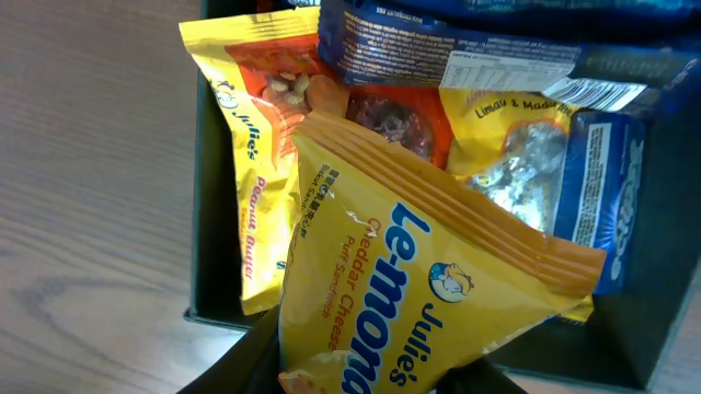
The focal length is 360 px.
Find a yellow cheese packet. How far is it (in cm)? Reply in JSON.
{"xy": [416, 296], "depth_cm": 6.2}
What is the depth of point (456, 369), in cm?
6.2
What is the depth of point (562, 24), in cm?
12.7
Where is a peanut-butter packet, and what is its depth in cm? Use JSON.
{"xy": [246, 164], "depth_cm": 14.0}
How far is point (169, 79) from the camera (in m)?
0.206
